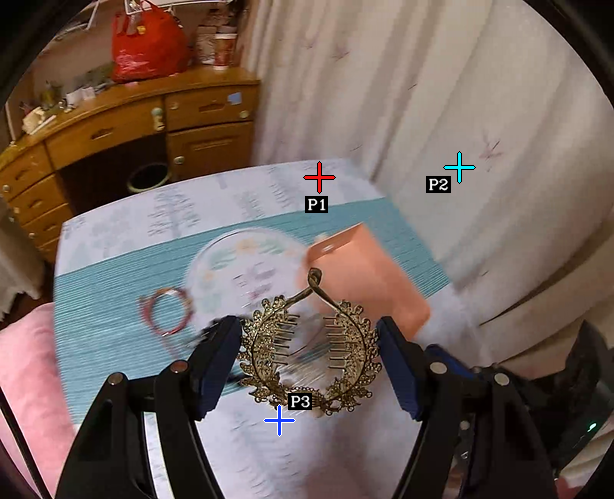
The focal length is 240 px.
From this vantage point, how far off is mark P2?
~12.3 in
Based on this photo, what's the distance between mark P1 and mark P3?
~17.5 in
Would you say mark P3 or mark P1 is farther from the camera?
mark P1
